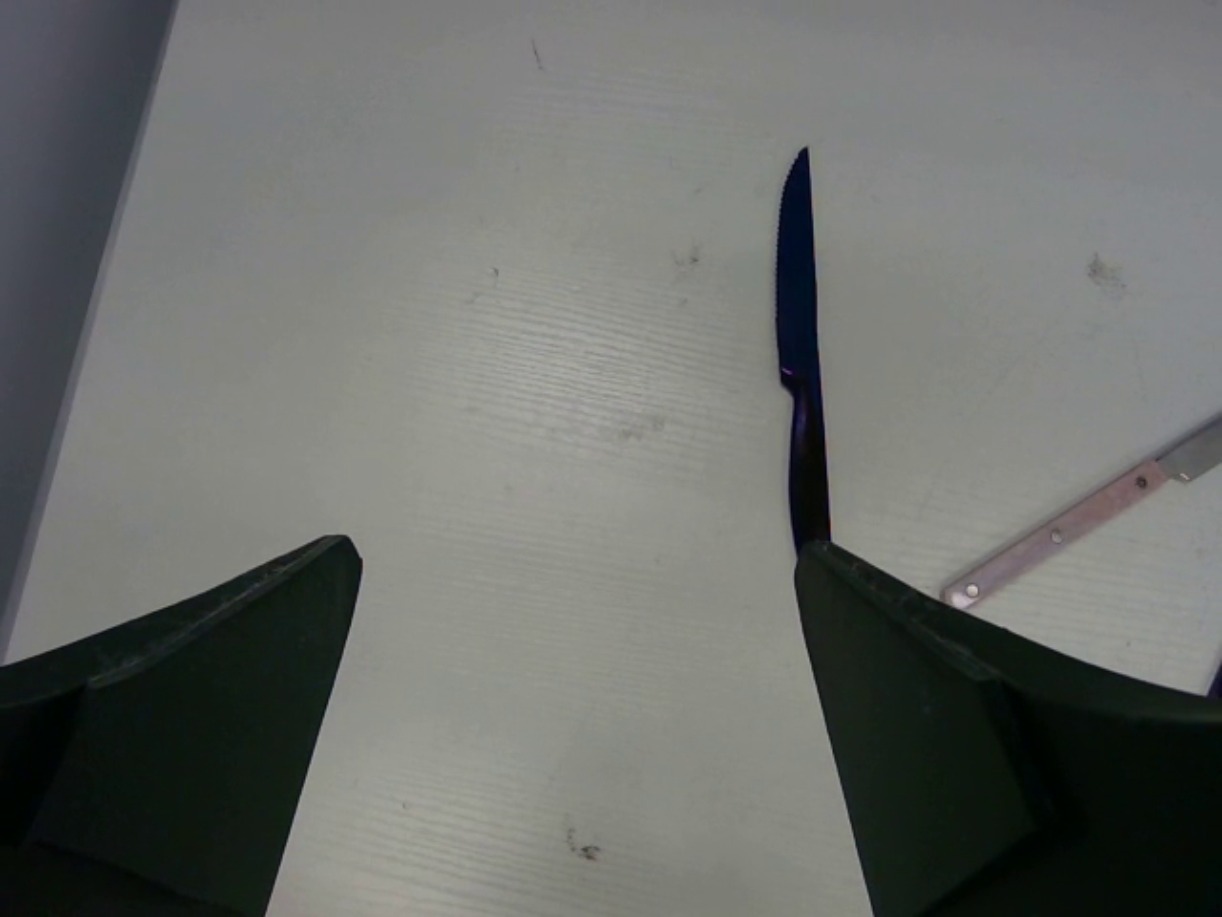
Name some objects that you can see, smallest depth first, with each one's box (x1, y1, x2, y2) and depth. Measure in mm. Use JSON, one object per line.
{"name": "knife with wooden handle", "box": [941, 415, 1222, 609], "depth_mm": 333}
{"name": "black knife", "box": [775, 149, 831, 550], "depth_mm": 350}

